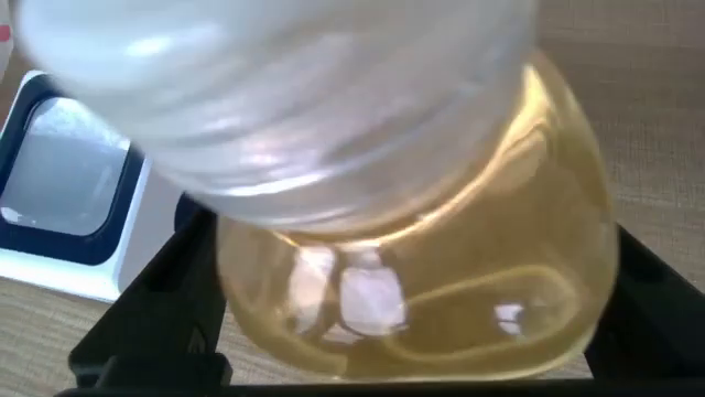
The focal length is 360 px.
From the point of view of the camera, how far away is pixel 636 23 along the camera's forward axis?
0.260 meters

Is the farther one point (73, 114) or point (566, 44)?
point (566, 44)

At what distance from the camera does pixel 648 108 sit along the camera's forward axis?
0.756 feet

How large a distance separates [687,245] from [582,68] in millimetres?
130

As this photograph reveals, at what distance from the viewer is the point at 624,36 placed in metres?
0.257

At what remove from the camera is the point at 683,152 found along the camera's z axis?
0.215m

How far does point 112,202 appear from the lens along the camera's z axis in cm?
17.4

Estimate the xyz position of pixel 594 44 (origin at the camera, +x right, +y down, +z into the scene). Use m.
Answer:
(0.174, -0.110, 0.257)

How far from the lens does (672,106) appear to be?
9.02 inches

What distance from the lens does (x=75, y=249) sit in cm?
16.7

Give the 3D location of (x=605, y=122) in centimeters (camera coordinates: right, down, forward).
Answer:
(16.3, -4.8, 23.0)

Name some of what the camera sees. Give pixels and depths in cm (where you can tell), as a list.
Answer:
- scanner (55,188): 18.4 cm
- bottle (408,244)

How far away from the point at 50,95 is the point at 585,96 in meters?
0.328

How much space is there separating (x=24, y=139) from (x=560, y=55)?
13.41 inches

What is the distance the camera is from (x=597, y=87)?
242 mm

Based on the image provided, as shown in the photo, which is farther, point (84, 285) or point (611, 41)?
point (611, 41)

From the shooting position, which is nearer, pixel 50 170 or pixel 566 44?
pixel 50 170

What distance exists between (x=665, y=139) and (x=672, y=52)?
74mm
